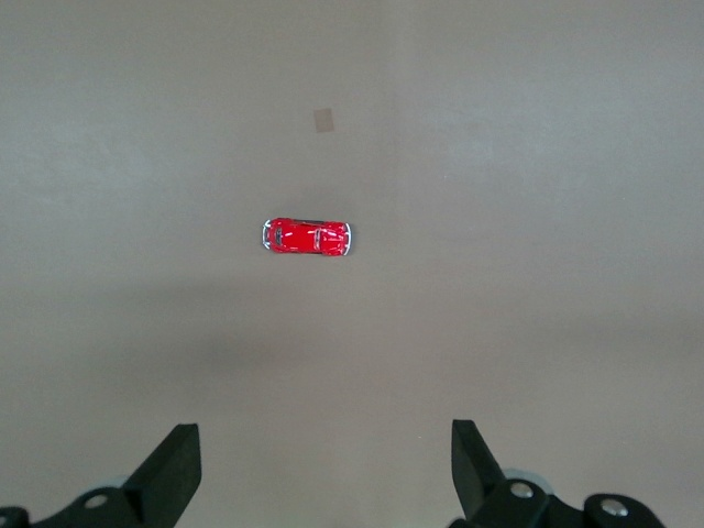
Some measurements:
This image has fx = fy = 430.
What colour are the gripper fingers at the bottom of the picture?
The gripper fingers are black.
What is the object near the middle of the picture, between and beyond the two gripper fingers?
a toy car
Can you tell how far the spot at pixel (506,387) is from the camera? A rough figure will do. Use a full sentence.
The spot at pixel (506,387) sits 62 centimetres from the camera.
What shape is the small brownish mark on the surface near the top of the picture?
roughly square
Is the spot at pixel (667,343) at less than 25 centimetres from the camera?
No
